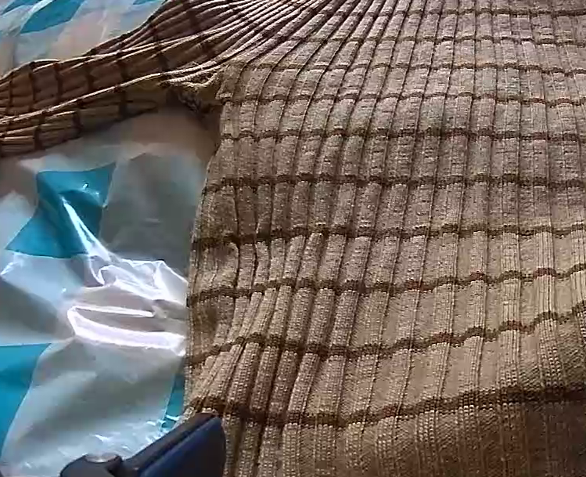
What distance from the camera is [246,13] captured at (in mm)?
333

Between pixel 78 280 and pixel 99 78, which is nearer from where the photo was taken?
pixel 78 280

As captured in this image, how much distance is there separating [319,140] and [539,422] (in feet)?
0.524

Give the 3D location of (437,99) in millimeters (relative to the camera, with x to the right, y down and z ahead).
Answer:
(65, -65, 259)

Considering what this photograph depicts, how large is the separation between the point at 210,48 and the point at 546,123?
18.8 centimetres

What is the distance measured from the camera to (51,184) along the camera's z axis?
293 millimetres

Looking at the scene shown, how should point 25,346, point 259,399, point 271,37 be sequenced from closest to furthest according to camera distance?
1. point 259,399
2. point 25,346
3. point 271,37

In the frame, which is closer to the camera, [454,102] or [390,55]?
[454,102]

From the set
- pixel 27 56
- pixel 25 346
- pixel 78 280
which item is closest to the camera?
pixel 25 346

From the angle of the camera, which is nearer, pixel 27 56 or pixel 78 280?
pixel 78 280

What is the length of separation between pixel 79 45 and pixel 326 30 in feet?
0.614

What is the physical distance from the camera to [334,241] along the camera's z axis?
22.9 centimetres

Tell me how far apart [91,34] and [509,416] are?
0.374 meters

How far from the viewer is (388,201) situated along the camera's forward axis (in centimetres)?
23.6

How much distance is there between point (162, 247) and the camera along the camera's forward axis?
0.261 meters

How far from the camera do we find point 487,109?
24.8 centimetres

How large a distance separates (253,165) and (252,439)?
4.97 inches

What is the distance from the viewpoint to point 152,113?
0.306m

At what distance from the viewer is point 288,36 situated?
12.32 inches

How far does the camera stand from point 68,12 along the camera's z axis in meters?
0.427

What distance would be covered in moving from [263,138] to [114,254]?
87mm

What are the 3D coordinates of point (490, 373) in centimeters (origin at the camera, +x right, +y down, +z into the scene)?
(5.6, 3.9, 15.7)

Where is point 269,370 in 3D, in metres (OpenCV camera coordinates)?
(-0.009, 0.044, 0.194)
